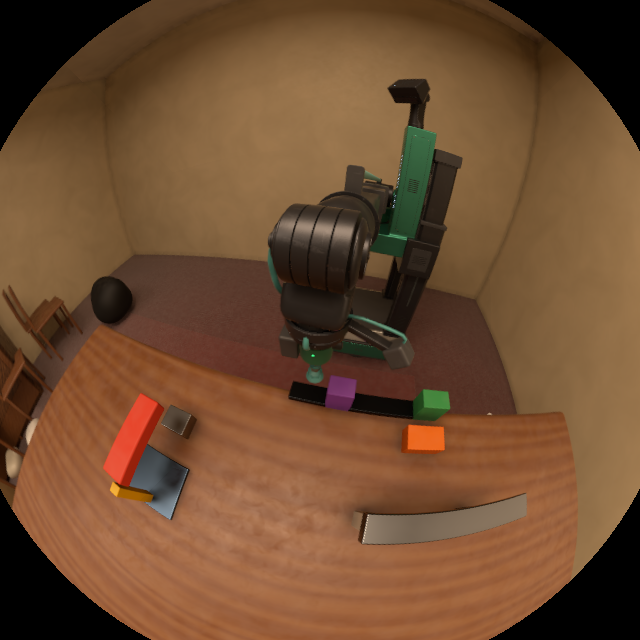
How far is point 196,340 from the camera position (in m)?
1.398

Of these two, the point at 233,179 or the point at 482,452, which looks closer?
the point at 482,452

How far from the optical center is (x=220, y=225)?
6.566 ft

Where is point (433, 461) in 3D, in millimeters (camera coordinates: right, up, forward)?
(224, -279, 326)

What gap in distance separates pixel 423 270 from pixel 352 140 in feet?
4.104

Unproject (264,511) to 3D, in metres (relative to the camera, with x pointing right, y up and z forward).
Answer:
(-0.094, -0.323, 0.259)

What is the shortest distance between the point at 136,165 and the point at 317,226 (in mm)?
3184

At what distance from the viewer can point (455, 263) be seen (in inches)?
69.95

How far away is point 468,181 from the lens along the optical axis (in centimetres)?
123.7

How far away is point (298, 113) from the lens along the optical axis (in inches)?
45.65

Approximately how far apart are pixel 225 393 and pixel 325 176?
175.1cm

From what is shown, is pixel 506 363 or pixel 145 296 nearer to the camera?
pixel 506 363

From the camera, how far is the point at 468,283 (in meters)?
1.874

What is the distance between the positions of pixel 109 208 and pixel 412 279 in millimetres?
3771

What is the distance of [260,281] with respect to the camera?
1.954 metres

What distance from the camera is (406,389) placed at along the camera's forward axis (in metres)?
1.213

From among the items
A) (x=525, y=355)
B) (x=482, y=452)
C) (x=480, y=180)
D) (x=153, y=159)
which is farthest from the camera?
(x=153, y=159)

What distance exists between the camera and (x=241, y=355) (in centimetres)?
134.0

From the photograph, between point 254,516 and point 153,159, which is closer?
point 254,516

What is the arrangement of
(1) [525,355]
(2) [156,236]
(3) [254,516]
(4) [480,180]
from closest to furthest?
(3) [254,516] → (1) [525,355] → (4) [480,180] → (2) [156,236]

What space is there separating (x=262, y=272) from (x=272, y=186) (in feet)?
2.750

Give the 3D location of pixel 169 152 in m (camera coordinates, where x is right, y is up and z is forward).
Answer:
(-1.587, 1.767, 1.418)

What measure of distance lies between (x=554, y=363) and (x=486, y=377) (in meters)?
0.562
